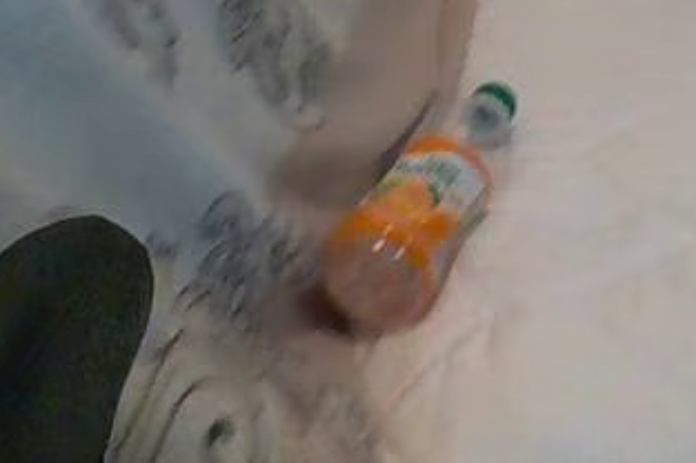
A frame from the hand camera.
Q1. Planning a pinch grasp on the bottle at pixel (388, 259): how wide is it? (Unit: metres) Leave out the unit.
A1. 0.053

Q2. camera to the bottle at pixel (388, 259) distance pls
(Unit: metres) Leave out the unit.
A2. 0.429

